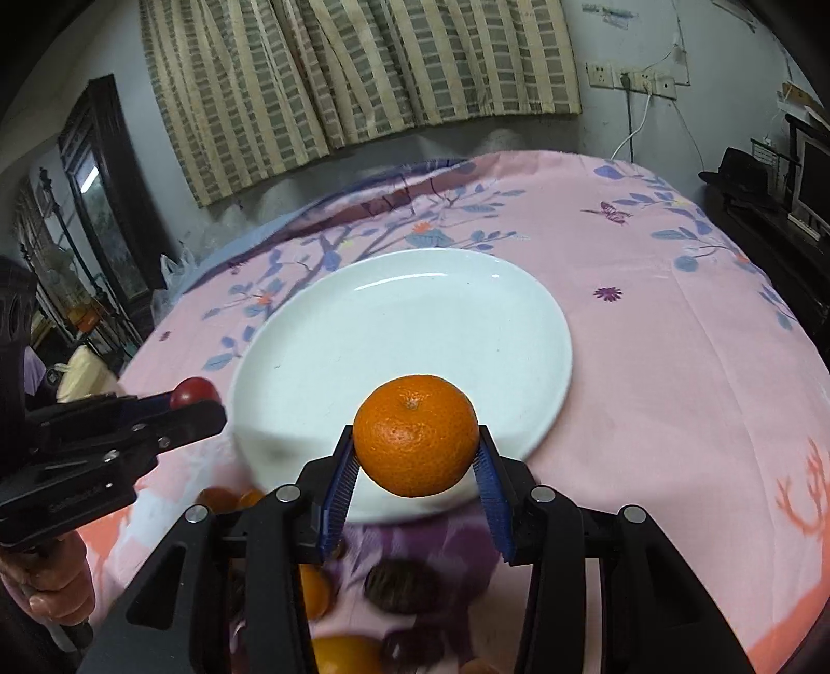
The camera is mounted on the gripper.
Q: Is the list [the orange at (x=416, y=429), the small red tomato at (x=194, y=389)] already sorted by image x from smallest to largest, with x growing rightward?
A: No.
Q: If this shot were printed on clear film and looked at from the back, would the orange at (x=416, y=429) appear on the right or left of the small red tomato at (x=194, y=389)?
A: Left.
